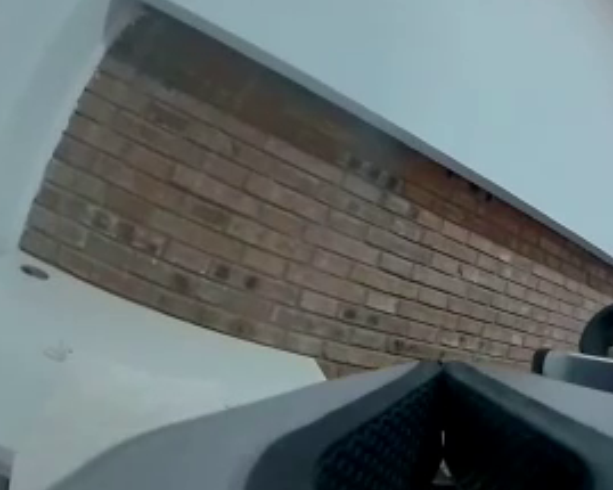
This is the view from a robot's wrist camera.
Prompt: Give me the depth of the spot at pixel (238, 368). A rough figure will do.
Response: 78cm

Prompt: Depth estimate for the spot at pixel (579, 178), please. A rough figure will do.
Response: 103cm

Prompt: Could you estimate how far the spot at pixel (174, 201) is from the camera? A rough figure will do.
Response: 90cm

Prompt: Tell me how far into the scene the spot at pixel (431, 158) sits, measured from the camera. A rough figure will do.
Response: 96cm

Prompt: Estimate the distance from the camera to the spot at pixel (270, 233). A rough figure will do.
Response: 96cm

